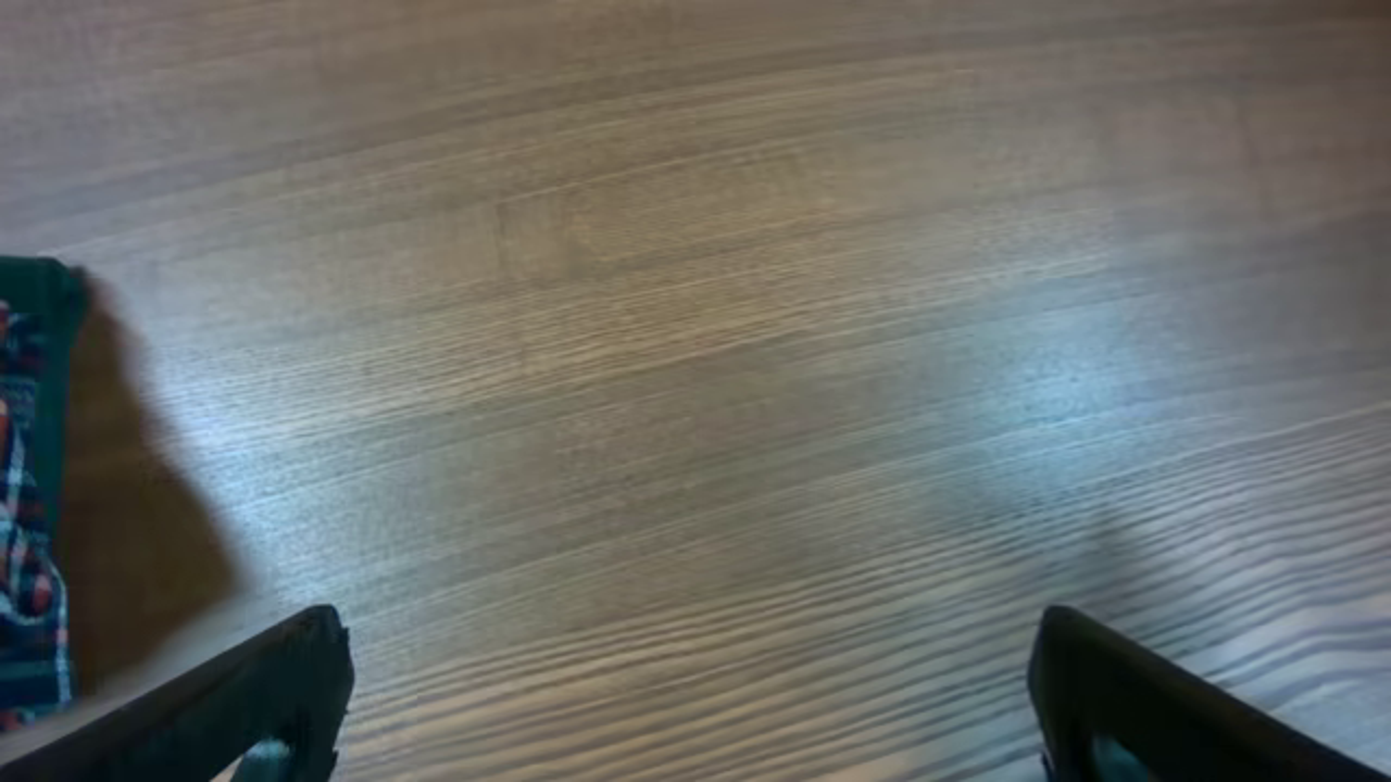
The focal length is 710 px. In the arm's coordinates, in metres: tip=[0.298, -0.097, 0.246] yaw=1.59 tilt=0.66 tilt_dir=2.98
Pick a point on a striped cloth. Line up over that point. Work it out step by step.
Striped cloth: at (35, 585)
Going straight down, the gripper lands at: (619, 562)
Gap right in the picture ≈ -0.238 m
Gap up in the picture ≈ -0.009 m
Picture right, in the arm's axes = (cos(yaw), sin(yaw)) = (cos(1.59), sin(1.59)) = (-0.019, 1.000)
Picture up, in the arm's axes = (-sin(yaw), cos(yaw)) = (-1.000, -0.019)
Move = gap right · picture right + gap up · picture up = -0.238 · (-0.019, 1.000) + (-0.009) · (-1.000, -0.019) = (0.014, -0.238) m
Target = tip + move = (0.298, -0.097) + (0.014, -0.238) = (0.312, -0.335) m
Length of the move = √(0.014² + (-0.238)²) = 0.238 m
Lined up already (within 0.02 m)? 0.238 ≥ 0.02, so no
